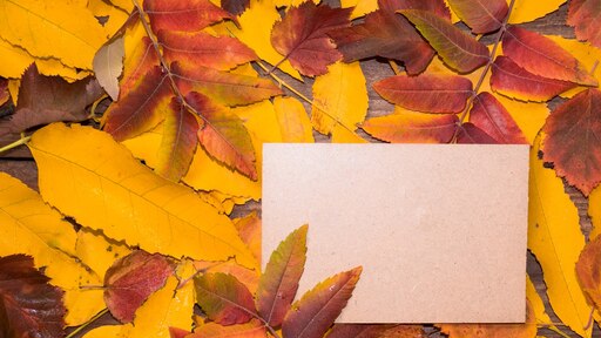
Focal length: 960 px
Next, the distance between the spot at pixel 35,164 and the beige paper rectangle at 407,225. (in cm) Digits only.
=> 19.3
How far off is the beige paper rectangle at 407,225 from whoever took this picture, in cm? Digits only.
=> 47.5
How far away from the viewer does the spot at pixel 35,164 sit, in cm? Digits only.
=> 49.1
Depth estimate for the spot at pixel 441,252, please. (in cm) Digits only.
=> 47.5
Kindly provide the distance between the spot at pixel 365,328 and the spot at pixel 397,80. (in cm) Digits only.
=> 12.4
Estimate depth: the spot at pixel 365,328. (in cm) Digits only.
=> 47.3
